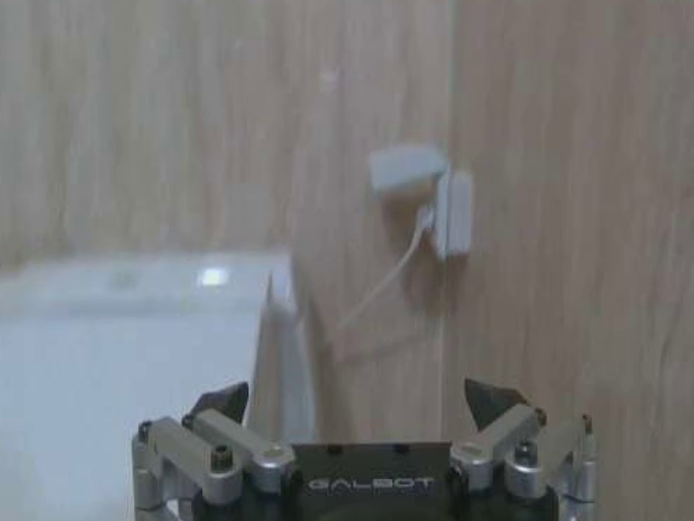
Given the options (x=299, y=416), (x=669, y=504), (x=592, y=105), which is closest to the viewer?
(x=669, y=504)

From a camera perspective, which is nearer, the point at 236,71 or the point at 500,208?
the point at 500,208

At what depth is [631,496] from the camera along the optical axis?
291 mm

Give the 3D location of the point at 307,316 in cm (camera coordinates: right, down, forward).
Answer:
(-6.3, 6.6, 72.6)

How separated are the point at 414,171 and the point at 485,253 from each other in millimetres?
140

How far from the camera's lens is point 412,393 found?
28.57 inches

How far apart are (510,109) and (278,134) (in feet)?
1.17

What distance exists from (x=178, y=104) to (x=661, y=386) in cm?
67.7

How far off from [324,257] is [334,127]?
0.507 feet

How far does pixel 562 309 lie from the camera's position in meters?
0.39

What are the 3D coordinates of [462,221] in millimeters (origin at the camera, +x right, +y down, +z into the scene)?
(164, -42, 646)

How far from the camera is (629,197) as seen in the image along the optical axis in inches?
11.87

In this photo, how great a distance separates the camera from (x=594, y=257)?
1.119 feet

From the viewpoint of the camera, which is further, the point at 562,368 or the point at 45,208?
the point at 45,208

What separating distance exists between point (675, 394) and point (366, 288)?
49.6 centimetres

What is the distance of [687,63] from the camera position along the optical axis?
0.25m

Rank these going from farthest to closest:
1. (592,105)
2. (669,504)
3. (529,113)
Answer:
1. (529,113)
2. (592,105)
3. (669,504)

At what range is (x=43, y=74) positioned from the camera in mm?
701

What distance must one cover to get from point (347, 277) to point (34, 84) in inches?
21.40

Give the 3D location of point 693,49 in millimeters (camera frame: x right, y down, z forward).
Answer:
(189, -87, 248)

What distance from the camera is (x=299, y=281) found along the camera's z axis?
728mm

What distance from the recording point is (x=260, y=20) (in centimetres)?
70.4
